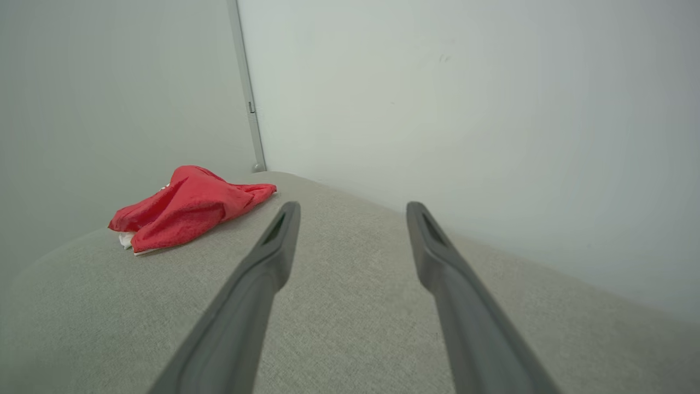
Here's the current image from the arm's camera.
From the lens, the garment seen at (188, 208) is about 37.6 centimetres away.
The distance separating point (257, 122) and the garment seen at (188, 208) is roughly 65.7 centimetres.
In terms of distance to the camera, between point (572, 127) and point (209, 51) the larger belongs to point (209, 51).
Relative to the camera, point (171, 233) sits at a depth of 37.5 centimetres.
